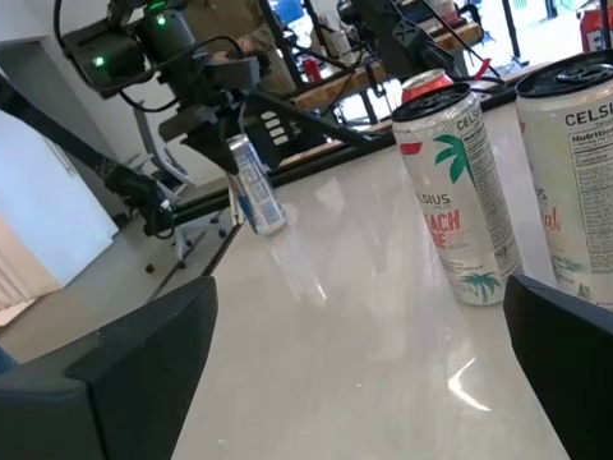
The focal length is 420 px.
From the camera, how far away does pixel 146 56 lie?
1.629ft

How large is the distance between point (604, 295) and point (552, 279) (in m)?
0.07

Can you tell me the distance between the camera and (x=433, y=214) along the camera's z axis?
11.41 inches

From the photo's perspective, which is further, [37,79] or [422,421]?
[37,79]

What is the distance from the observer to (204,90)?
0.50 metres

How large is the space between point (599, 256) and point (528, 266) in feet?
0.36

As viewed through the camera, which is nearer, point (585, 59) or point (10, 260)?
point (585, 59)

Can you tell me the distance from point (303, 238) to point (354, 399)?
303 millimetres

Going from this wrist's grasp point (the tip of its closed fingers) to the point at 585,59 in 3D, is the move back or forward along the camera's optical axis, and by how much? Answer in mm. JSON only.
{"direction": "forward", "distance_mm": 99}

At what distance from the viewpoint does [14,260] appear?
321.3 cm

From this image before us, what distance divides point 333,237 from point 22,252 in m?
3.41

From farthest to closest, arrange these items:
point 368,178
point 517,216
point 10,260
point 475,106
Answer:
point 10,260
point 368,178
point 517,216
point 475,106

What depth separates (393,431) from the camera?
269 mm

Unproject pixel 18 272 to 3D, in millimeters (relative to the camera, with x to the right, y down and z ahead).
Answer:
(-2181, 325, 3252)

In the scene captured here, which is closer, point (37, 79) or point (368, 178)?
point (368, 178)

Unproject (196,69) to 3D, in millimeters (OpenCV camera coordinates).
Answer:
(-129, -188, 492)

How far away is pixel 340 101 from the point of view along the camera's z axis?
1.61 meters

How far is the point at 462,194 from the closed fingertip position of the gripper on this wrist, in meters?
0.19

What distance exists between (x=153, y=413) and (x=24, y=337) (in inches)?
133.67

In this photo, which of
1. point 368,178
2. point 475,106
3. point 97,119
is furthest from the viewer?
point 97,119

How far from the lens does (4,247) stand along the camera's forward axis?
10.372 ft

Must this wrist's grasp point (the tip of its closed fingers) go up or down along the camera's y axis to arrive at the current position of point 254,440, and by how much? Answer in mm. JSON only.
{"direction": "down", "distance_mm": 141}

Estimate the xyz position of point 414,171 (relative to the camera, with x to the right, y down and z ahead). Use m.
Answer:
(0.073, -0.039, 0.278)

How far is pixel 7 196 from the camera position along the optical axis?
313.2 cm

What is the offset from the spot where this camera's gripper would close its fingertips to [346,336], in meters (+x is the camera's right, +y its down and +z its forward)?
(0.019, 0.077, 0.261)

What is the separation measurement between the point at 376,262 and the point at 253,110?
0.44 meters

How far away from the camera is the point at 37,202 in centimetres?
331.8
